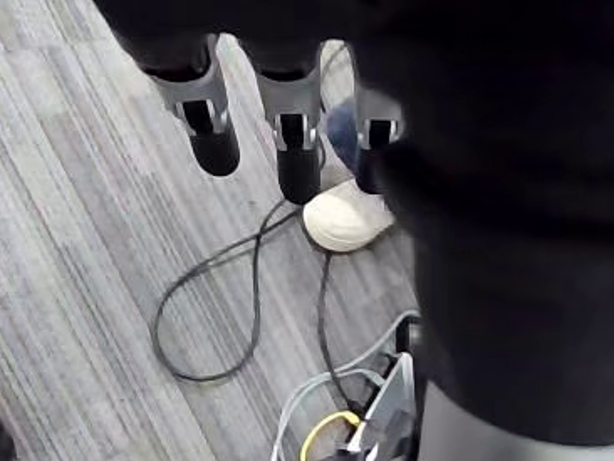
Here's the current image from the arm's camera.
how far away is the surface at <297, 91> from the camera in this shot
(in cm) It's 14.3 centimeters away.
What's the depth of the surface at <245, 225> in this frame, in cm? Around 75.4 centimeters.
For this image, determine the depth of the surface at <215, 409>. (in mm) Approximately 661 millimeters.
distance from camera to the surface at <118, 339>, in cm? I'd estimate 63.6 centimeters.
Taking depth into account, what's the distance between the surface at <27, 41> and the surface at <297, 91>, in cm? Estimated: 67.6 centimeters.
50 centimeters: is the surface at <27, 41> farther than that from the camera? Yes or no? yes
